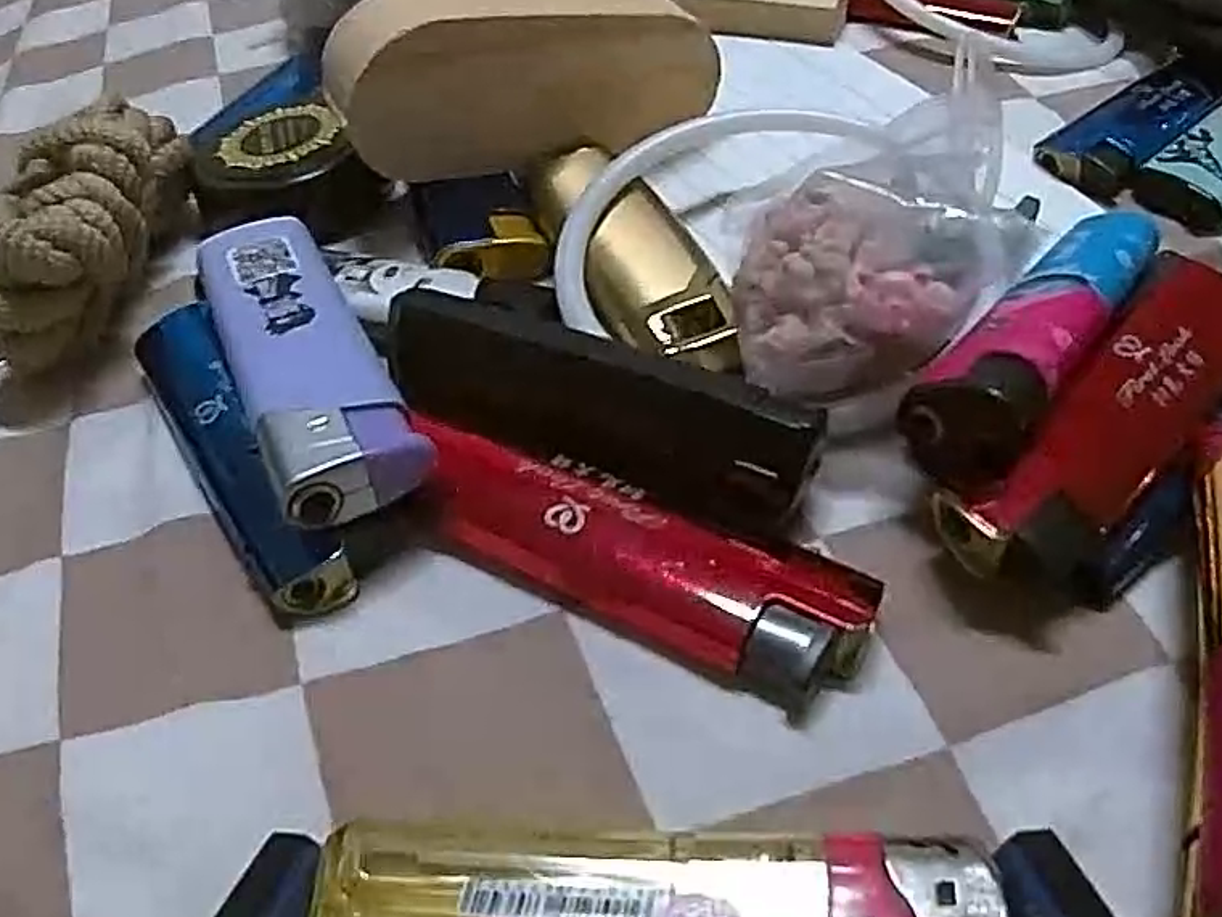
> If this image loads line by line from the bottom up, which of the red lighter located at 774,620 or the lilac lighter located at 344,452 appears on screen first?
The red lighter.
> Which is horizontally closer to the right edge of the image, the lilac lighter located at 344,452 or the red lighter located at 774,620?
The red lighter.
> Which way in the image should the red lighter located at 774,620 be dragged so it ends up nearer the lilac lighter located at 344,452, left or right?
Left.
